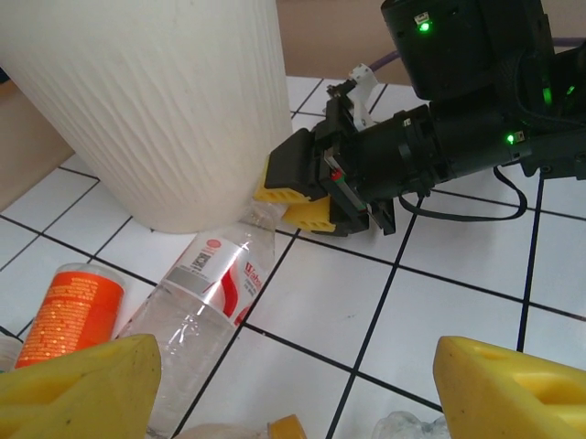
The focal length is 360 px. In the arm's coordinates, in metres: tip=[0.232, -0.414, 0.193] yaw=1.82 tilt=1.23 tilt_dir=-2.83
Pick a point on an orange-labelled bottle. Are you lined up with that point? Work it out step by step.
Orange-labelled bottle: at (69, 316)
Going straight down, the gripper lands: below the image
Gap right in the image ≈ -0.195 m
Gap up in the image ≈ 0.096 m
Image right, in the arm's axes = (cos(yaw), sin(yaw)) = (cos(1.82), sin(1.82)) = (-0.247, 0.969)
Image up, in the arm's axes = (-sin(yaw), cos(yaw)) = (-0.969, -0.247)
Move = gap right × image right + gap up × image up = -0.195 × (-0.247, 0.969) + 0.096 × (-0.969, -0.247) = (-0.045, -0.213) m
Target = tip + move = (0.232, -0.414) + (-0.045, -0.213) = (0.187, -0.627) m
Length of the move = √((-0.045)² + (-0.213)²) = 0.218 m
Lined up (within 0.02 m)? 0.218 ≥ 0.02, so no
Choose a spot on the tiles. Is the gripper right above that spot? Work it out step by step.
Tiles: at (439, 302)
Going straight down, the gripper lands: below the image
Gap right in the image ≈ 0.087 m
Gap up in the image ≈ 0.113 m
Image right, in the arm's axes = (cos(yaw), sin(yaw)) = (cos(1.82), sin(1.82)) = (-0.247, 0.969)
Image up, in the arm's axes = (-sin(yaw), cos(yaw)) = (-0.969, -0.247)
Move = gap right × image right + gap up × image up = 0.087 × (-0.247, 0.969) + 0.113 × (-0.969, -0.247) = (-0.131, 0.056) m
Target = tip + move = (0.232, -0.414) + (-0.131, 0.056) = (0.101, -0.358) m
Length of the move = √((-0.131)² + 0.056²) = 0.142 m
Lined up (within 0.02 m)? 0.142 ≥ 0.02, so no
